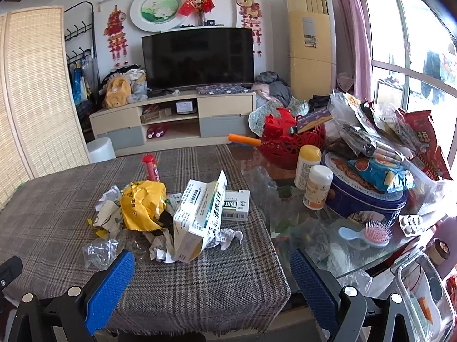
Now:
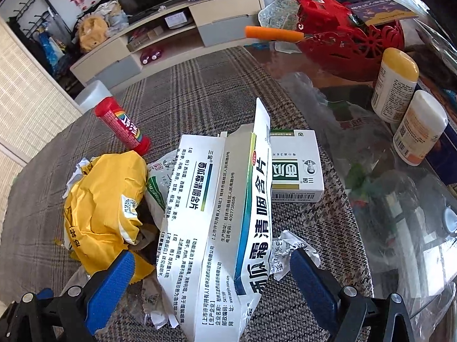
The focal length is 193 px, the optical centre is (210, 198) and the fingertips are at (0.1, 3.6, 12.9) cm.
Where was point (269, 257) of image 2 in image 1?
[218, 233]
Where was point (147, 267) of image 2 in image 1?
[161, 229]
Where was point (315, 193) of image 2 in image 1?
[243, 213]
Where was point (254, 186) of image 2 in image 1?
[214, 199]
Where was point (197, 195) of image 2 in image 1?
[193, 199]
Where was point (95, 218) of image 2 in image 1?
[146, 198]
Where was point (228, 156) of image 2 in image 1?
[206, 189]
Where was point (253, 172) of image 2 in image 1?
[215, 195]
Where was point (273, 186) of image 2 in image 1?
[223, 207]
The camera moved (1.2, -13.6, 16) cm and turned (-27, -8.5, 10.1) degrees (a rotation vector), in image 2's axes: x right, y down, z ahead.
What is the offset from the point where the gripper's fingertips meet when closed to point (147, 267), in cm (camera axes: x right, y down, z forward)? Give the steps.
In image 1: (161, 229)
Lens distortion: small
Corrected for the turn = (161, 229) rotated by (27, 8.5, -10.1) degrees = (188, 142)
Shift in y = 142 − 267 = -125 px
Pixels from centre = 142 − 198 = -56 px
Depth = (focal length × move down − pixels from centre × move ahead) ÷ shift = (193 × (-13.6) − (-56) × 16) ÷ (-125) = (-2624.8 − (-896)) ÷ (-125) = -1728.8 ÷ (-125) = 13.8 cm
Right of the camera ≈ -4.9 cm
Down from the camera ≈ 5.4 cm
Offset = (right, down, depth) − fingertips = (-4.9, 5.4, 13.8) − (0.1, 3.6, 12.9) = (-5.0, 1.8, 0.9) cm
Between the fingers? no
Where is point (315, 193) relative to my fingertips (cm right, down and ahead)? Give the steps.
In image 1: (243, 213)
Lens distortion: significant, but it mostly cancels in the depth
Corrected for the turn = (243, 213) rotated by (27, 8.5, -10.1) degrees = (272, 107)
Shift in y = 107 − 193 = -86 px
Pixels from centre = 107 − 198 = -91 px
Depth = (focal length × move down − pixels from centre × move ahead) ÷ shift = (193 × (-13.6) − (-91) × 16) ÷ (-86) = (-2624.8 − (-1456)) ÷ (-86) = -1168.8 ÷ (-86) = 13.6 cm
Right of the camera ≈ 8.3 cm
Down from the camera ≈ -0.4 cm
Offset = (right, down, depth) − fingertips = (8.3, -0.4, 13.6) − (0.1, 3.6, 12.9) = (8.2, -4.0, 0.7) cm
Between the fingers? no
